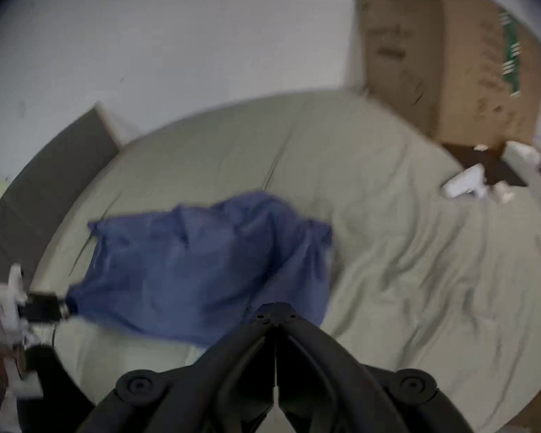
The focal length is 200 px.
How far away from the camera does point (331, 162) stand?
1.189ft

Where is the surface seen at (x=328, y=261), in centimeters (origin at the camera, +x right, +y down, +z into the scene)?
(7.4, 5.6, 23.8)

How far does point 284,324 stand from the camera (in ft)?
0.266

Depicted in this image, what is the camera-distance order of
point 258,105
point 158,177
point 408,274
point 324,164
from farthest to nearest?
1. point 258,105
2. point 158,177
3. point 324,164
4. point 408,274

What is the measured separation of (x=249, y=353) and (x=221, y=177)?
0.380m

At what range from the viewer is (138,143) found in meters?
0.860

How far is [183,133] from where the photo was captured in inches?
27.10

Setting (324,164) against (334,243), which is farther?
(324,164)

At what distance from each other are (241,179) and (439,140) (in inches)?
19.69

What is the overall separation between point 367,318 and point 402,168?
0.281m

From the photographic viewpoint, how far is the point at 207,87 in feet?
2.835

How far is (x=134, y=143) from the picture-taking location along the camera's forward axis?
2.895 feet

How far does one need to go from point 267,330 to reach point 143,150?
3.035 ft

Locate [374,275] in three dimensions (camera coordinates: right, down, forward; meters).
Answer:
(0.126, 0.071, 0.209)

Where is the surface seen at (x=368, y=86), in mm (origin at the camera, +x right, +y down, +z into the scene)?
(433, -586, 685)

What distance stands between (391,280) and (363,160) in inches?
9.51

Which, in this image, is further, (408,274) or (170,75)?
(170,75)

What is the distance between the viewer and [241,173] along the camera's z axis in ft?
1.307

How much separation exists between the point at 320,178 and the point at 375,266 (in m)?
0.181

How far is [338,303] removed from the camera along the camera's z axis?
0.200 meters

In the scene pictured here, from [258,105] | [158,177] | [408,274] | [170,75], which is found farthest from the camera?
[170,75]

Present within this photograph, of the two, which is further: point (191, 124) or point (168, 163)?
point (191, 124)

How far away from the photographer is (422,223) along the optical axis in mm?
234
